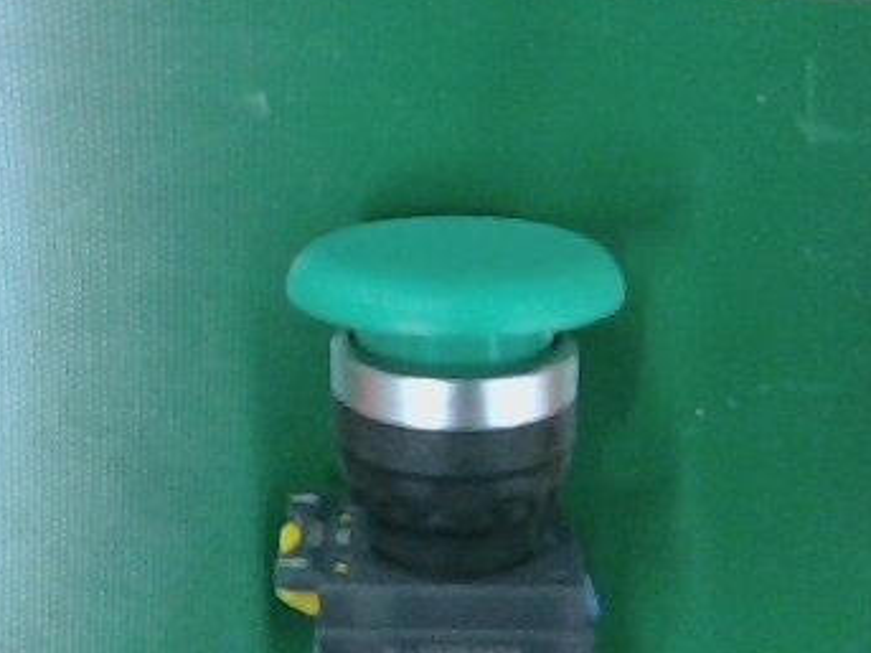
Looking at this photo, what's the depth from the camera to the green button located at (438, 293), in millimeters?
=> Roughly 131 mm.
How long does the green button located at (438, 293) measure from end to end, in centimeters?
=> Around 4 cm, longest side.
